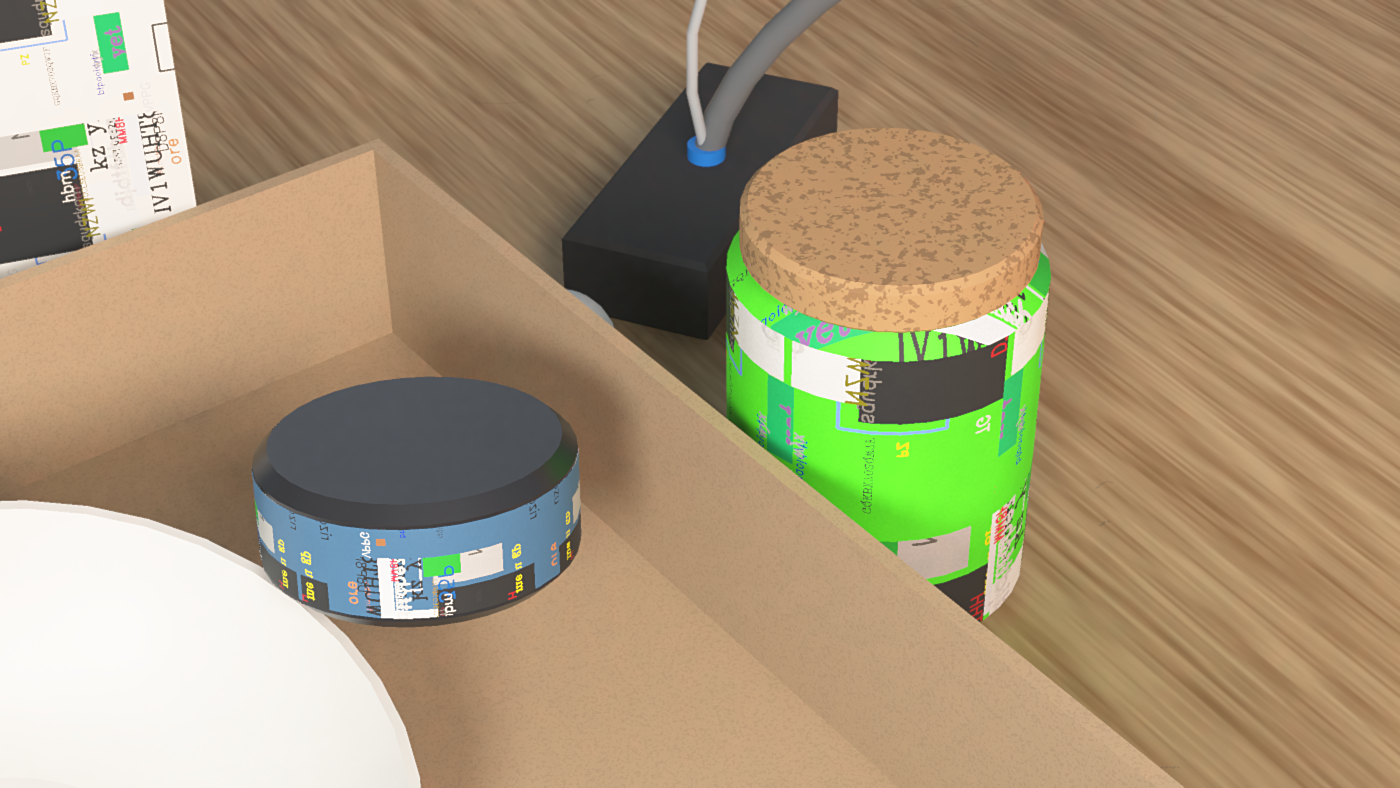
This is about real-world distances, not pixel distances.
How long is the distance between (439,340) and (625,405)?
112 mm

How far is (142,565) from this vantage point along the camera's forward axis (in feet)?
2.06

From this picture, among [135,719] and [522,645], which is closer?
[135,719]

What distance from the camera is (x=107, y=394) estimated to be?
2.431 ft

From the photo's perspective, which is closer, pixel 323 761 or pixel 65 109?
pixel 323 761

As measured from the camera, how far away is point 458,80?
94.1 cm

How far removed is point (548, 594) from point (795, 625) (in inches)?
3.38

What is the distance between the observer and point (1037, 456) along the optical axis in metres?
0.75

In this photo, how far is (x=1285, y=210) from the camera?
0.86 metres

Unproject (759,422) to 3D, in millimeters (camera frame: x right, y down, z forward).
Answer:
(16, 8, 648)

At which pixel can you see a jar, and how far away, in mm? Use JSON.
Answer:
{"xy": [897, 343], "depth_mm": 613}

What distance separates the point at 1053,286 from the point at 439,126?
248mm

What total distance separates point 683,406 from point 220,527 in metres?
0.16

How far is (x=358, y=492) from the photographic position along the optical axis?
0.59 meters

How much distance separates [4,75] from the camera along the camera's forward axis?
2.264ft

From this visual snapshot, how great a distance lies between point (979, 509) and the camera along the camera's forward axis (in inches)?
25.74

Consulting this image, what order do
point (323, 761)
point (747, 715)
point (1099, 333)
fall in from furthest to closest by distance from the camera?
point (1099, 333) → point (747, 715) → point (323, 761)

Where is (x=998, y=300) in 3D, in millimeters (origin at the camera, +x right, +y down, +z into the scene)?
(78, -24, 617)
